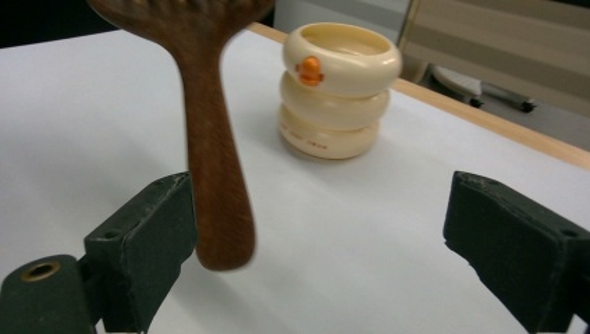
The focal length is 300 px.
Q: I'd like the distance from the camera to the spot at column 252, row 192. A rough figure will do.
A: Approximately 248 mm
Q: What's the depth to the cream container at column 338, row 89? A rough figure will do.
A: Approximately 235 mm
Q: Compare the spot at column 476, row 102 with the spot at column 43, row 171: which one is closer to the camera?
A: The spot at column 43, row 171
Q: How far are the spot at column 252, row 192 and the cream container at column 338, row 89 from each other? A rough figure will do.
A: Approximately 107 mm
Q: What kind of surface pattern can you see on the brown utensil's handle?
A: Wood grain
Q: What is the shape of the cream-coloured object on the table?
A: It looks like three rounded rings stacked on top of each other, with an open top.
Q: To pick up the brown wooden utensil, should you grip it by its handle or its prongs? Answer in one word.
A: Handle
